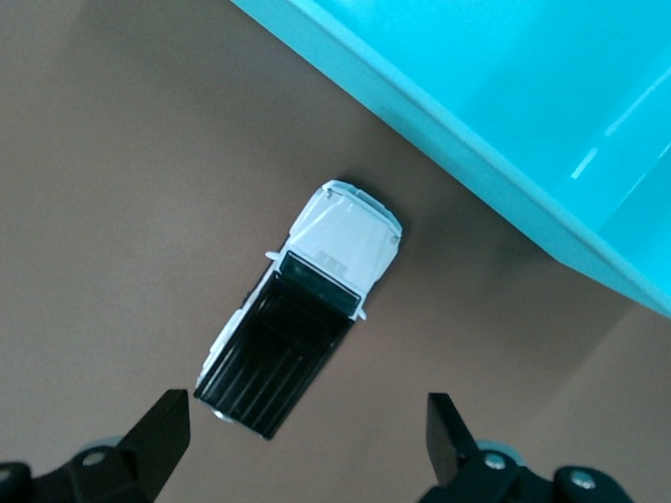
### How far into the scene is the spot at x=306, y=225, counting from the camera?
193 millimeters

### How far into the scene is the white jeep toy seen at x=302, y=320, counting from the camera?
183 millimeters

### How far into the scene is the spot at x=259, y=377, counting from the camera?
186 millimeters

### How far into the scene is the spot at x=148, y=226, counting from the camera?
221 millimeters

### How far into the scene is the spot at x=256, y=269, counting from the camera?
227 millimeters

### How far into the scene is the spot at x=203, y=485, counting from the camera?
248 millimeters

